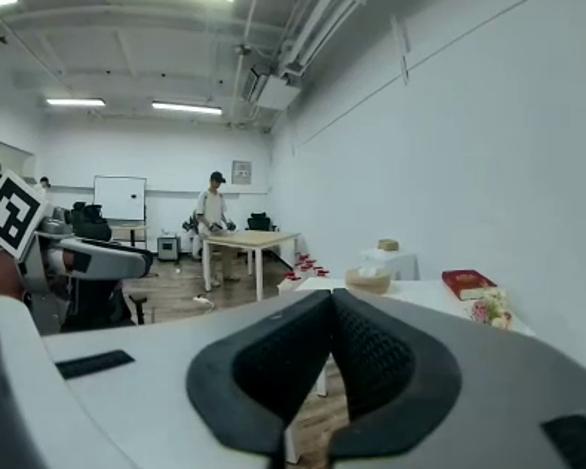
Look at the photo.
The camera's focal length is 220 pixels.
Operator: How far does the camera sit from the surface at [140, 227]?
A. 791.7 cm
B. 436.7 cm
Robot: B
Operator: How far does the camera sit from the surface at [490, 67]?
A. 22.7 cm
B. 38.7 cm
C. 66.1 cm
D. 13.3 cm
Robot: C
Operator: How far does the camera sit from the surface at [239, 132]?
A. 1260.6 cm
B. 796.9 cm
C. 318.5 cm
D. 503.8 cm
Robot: D
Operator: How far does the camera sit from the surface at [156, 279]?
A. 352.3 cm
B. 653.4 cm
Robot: A
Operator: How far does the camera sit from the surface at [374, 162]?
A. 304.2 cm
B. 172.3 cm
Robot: B
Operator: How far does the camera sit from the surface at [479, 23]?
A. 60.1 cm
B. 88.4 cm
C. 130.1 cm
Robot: A
